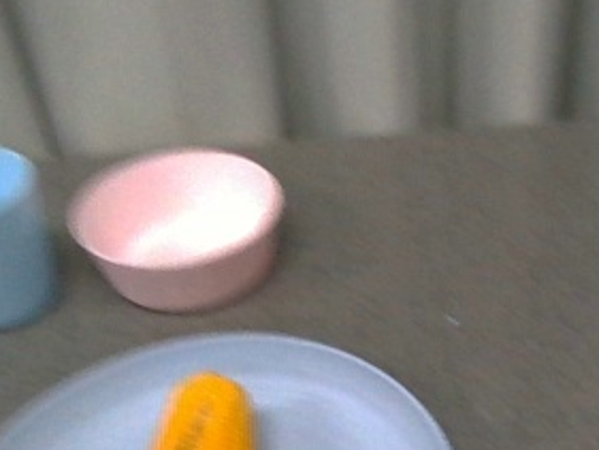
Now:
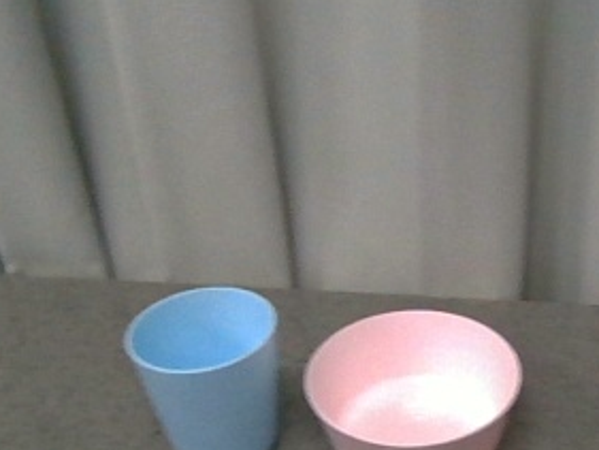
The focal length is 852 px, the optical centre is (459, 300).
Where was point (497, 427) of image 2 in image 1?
[266, 246]
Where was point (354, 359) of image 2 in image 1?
[120, 201]
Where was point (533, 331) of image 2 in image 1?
[297, 164]
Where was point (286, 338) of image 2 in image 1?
[51, 200]
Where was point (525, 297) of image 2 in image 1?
[288, 135]
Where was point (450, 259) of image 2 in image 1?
[207, 107]
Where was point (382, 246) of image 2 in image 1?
[137, 102]
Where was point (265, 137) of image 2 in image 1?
out of view
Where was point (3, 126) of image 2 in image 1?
out of view
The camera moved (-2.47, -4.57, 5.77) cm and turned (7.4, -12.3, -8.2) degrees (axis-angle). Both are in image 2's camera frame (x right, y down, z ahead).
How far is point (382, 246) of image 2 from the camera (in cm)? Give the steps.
In image 1: (137, 102)
Lens distortion: small
Without the rotation = (137, 102) rotated by (-7.4, 12.3, 8.2) degrees = (359, 194)
Shift in y = 194 - 246 = -52 px
Pixels from centre = 194 - 300 = -106 px
Depth = (focal length * move down - pixels from centre * move ahead) / shift = (852 * (-4.57) - (-106) * 5.77) / (-52) = (-3893.64 - (-611.62)) / (-52) = -3282.02 / (-52) = 63.1 cm
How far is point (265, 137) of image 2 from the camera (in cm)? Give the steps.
In image 1: out of view, so can't triangulate
Depth by eye ~ 58.0 cm
